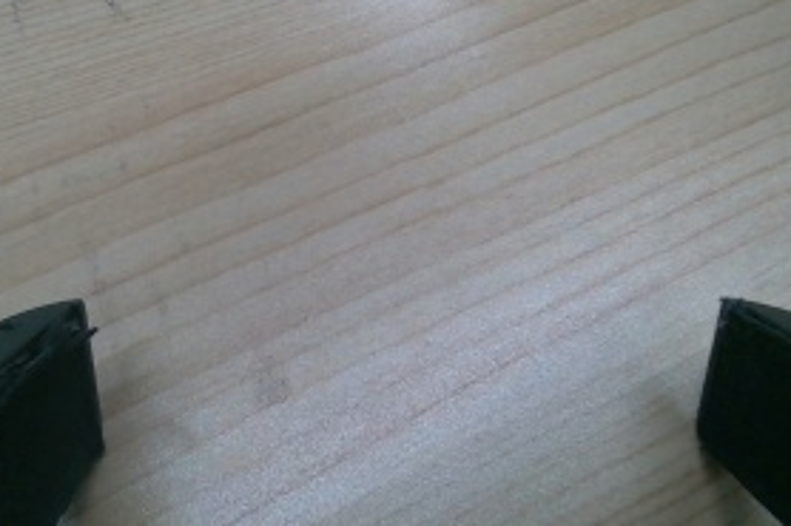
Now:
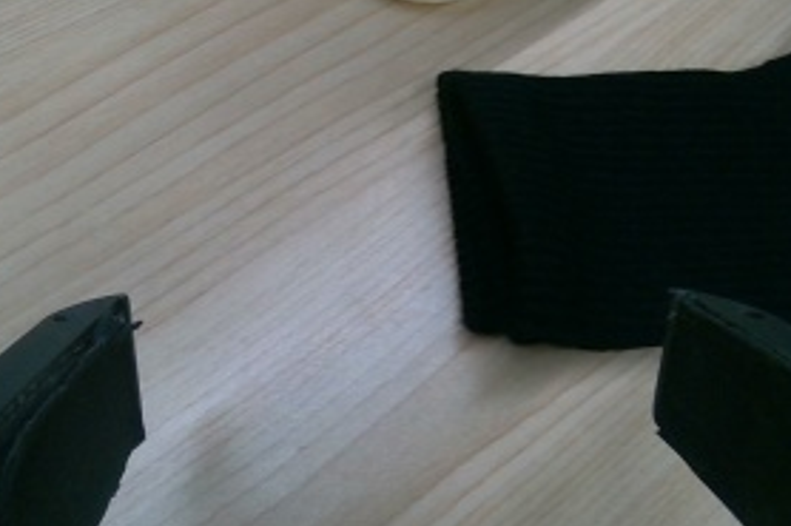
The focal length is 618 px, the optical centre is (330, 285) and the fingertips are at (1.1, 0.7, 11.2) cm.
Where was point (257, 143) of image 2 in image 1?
[680, 122]
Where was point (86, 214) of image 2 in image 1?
[464, 176]
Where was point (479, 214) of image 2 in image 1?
out of view
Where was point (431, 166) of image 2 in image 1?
out of view
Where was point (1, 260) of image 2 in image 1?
[355, 215]
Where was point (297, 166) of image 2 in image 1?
[738, 157]
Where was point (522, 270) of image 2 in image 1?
out of view
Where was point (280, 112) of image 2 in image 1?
[705, 88]
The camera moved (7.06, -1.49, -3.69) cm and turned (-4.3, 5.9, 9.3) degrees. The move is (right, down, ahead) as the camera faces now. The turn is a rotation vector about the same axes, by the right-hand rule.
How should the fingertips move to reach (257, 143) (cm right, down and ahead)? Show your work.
In image 1: (680, 122)
Lens distortion: small
With the camera's turn undone = (680, 122) rotated by (4.3, -5.9, -9.3) degrees = (575, 32)
Shift in x = 575 − 257 = 318 px
Pixels from centre = 575 − 330 = 245 px
Depth = (focal length × move right − pixels from centre × move ahead) / shift = (618 × 7.06 − 245 × (-3.69)) / 318 = (4363.08 − (-904.05)) / 318 = 5267.13 / 318 = 16.6 cm
Right of the camera = (x − centre x) × depth / focal length = (257 − 330) × 16.6 / 618 = -2.0 cm
Down from the camera = (y − centre y) × depth / focal length = (143 − 285) × 16.6 / 618 = -3.8 cm
From the fingertips = (right, down, depth) − fingertips = (-2.0, -3.8, 16.6) − (1.1, 0.7, 11.2) = (-3.1, -4.5, 5.4) cm
Between the fingers? no
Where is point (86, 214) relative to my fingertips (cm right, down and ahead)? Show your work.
In image 1: (464, 176)
Lens distortion: small
With the camera's turn undone = (464, 176) rotated by (4.3, -5.9, -9.3) degrees = (378, 114)
Shift in x = 378 − 86 = 292 px
Pixels from centre = 378 − 330 = 48 px
Depth = (focal length × move right − pixels from centre × move ahead) / shift = (618 × 7.06 − 48 × (-3.69)) / 292 = (4363.08 − (-177.12)) / 292 = 4540.2 / 292 = 15.5 cm
Right of the camera = (x − centre x) × depth / focal length = (86 − 330) × 15.5 / 618 = -6.1 cm
Down from the camera = (y − centre y) × depth / focal length = (214 − 285) × 15.5 / 618 = -1.8 cm
From the fingertips = (right, down, depth) − fingertips = (-6.1, -1.8, 15.5) − (1.1, 0.7, 11.2) = (-7.2, -2.5, 4.3) cm
Between the fingers? no
